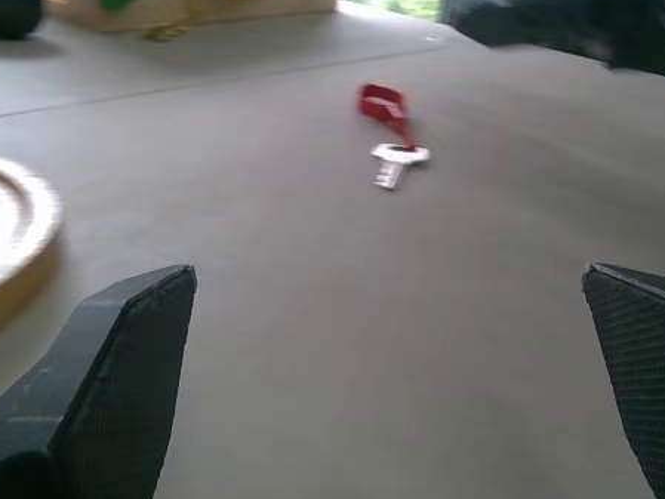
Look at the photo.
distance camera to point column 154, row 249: 19.3 cm
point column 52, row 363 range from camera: 6.6 cm
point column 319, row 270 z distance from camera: 19.4 cm
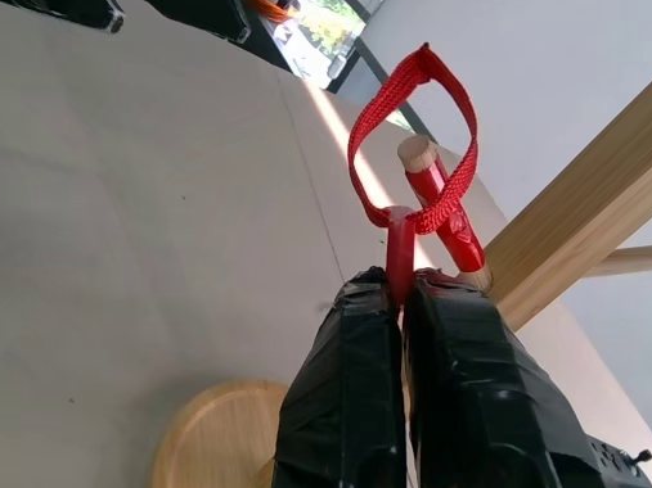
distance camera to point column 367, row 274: 9.0 cm
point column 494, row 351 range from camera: 6.5 cm
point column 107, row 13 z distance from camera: 11.2 cm
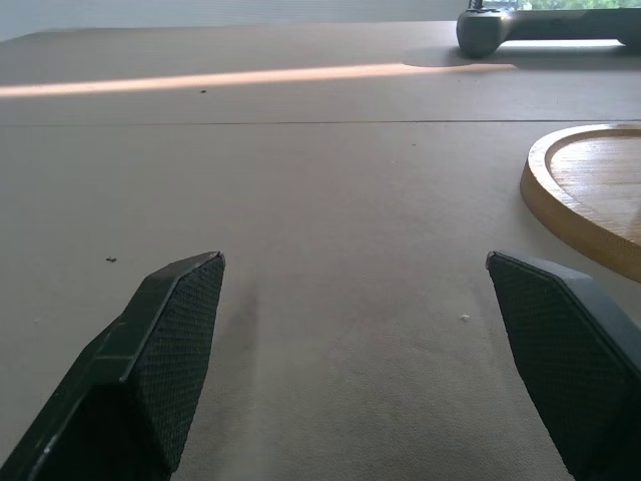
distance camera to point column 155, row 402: 6.2 cm
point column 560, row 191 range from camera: 16.2 cm
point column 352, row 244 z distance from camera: 15.7 cm
